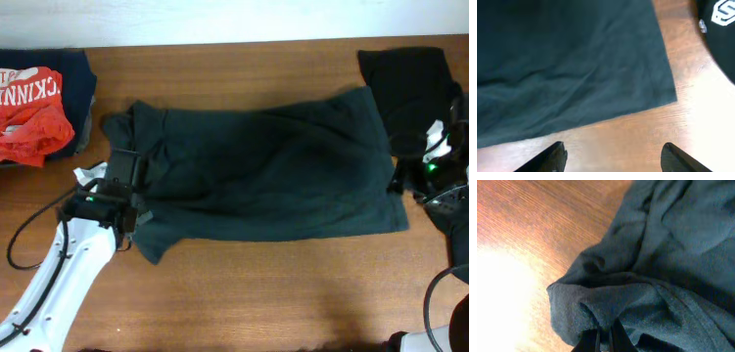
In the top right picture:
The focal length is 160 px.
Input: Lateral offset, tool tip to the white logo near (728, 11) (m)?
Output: About 0.099 m to the right.
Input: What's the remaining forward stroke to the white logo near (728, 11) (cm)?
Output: 8.4 cm forward.
